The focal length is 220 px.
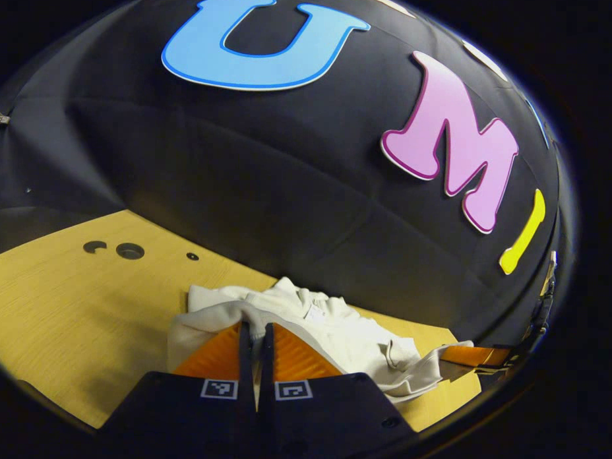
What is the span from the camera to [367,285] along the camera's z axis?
41.6 centimetres

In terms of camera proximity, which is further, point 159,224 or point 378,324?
point 378,324

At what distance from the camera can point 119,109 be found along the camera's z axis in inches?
8.09

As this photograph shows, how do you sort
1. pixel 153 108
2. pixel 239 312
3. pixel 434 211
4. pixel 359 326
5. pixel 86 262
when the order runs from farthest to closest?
pixel 359 326 > pixel 434 211 > pixel 153 108 > pixel 86 262 > pixel 239 312

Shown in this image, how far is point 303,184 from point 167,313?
0.283 meters

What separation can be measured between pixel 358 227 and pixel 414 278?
0.199m

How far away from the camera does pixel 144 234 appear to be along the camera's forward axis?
12.89 inches

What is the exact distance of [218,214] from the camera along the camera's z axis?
1.101 ft

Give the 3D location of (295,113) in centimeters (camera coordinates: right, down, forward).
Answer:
(-0.6, -18.1, 25.1)

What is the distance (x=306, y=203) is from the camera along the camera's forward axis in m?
0.323

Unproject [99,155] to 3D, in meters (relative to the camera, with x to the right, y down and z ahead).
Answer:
(-0.402, -0.183, 0.247)

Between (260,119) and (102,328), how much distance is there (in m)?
0.372

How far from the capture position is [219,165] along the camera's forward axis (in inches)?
11.31

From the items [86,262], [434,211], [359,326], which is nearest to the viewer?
[86,262]

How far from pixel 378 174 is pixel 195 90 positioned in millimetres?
309

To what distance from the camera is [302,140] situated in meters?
0.271

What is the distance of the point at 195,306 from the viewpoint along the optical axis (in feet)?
0.752

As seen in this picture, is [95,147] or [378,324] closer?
[95,147]

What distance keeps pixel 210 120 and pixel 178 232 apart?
0.254 meters

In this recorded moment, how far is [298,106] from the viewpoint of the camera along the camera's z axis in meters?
0.246

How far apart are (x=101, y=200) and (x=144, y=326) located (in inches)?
14.31

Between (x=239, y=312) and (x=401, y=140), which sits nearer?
(x=239, y=312)

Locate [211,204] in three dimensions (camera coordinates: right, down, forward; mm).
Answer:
(-156, -50, 325)
